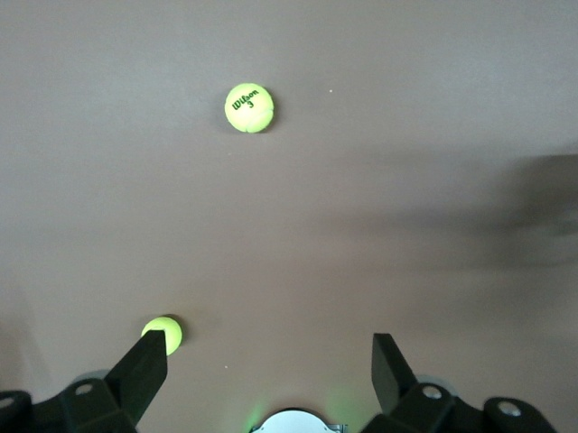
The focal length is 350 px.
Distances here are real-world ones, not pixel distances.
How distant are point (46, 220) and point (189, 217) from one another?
248 mm

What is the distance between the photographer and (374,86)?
0.523m

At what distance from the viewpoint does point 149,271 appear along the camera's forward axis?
2.020ft

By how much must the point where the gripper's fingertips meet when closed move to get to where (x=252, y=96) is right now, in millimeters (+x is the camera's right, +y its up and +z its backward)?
(-43, 232, -312)

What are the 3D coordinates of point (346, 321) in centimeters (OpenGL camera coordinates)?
(9.9, -18.4, -63.4)

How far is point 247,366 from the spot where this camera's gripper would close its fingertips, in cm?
55.3

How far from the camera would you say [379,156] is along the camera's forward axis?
55.2cm

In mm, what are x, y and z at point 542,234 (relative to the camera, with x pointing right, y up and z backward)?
(420, -23, -582)

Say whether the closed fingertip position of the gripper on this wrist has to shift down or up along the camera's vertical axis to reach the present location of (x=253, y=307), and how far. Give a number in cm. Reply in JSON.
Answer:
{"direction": "down", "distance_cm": 9.4}

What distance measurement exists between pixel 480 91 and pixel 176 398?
0.771 metres

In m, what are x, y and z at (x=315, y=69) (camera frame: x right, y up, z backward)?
(0.035, 0.225, -0.518)

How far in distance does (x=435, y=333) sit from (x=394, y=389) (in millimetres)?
588

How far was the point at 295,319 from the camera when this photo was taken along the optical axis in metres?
0.635

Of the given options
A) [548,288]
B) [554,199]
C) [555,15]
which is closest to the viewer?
[555,15]

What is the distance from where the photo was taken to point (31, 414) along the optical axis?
0.102 meters

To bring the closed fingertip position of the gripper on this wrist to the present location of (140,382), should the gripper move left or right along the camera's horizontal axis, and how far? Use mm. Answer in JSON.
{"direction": "left", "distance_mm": 45}

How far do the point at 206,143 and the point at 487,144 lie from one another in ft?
1.444

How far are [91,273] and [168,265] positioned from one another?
0.142 m

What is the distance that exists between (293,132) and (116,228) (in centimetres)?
34.3

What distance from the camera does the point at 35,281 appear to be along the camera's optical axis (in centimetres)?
62.7

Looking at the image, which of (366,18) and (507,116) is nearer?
(366,18)

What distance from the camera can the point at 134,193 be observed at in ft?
1.892

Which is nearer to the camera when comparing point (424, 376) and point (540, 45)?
point (540, 45)

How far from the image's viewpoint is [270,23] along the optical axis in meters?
0.501

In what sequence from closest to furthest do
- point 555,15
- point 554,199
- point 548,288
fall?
1. point 555,15
2. point 554,199
3. point 548,288

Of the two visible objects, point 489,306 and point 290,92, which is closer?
point 290,92

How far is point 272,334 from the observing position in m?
0.645
